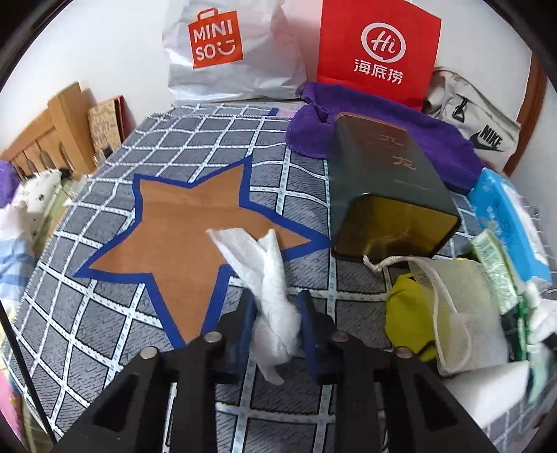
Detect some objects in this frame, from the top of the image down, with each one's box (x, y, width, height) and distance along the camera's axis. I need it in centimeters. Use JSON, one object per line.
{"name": "purple towel", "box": [286, 82, 199, 110], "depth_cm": 19.4}
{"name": "brown star shape", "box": [76, 159, 252, 188], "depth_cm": 14.3}

